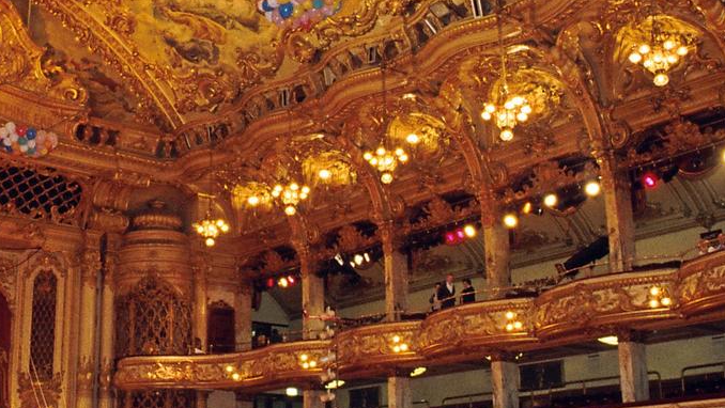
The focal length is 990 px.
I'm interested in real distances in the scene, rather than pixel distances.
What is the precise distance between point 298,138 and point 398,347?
17.4 ft

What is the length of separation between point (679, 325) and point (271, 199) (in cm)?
1100

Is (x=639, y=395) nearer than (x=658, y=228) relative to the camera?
Yes

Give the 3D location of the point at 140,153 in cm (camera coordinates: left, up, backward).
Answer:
(557, 127, -2481)

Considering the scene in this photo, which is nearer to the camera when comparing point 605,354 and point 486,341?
point 486,341

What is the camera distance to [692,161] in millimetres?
18846

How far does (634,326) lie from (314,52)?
8.79 m

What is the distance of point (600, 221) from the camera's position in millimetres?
24685

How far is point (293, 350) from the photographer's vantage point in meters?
23.0

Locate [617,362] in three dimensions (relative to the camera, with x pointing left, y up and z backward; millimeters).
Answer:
(-6161, -3857, -24258)

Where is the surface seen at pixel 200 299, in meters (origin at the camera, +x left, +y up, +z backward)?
(4.24, -2.50, -25.74)

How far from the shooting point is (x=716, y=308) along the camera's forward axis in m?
16.6

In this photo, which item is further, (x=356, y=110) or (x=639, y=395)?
(x=356, y=110)

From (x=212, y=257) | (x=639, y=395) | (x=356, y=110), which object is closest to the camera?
(x=639, y=395)

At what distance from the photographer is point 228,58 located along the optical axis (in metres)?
22.9

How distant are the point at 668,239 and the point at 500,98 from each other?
365 inches

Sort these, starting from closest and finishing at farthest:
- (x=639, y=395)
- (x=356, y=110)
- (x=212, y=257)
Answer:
(x=639, y=395)
(x=356, y=110)
(x=212, y=257)

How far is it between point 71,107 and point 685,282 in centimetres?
1436

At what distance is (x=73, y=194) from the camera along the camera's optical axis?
81.0 ft

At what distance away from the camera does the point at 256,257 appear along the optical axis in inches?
1040

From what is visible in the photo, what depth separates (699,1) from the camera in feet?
54.6

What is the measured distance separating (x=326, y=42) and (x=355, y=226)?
498 cm

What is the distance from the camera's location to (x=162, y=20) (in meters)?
22.4
